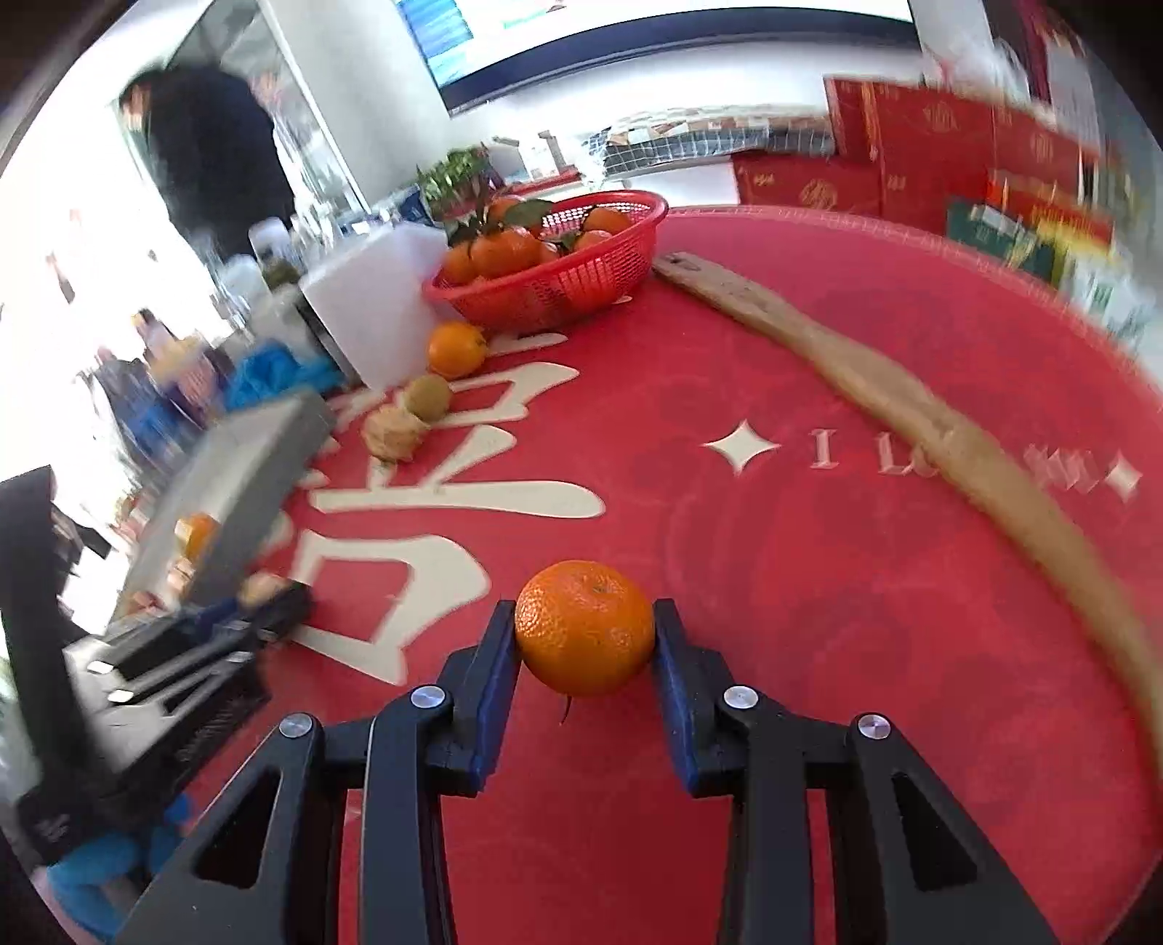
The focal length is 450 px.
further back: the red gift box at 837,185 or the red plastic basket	red gift box
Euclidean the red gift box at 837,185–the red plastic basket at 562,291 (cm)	121
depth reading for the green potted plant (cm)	150
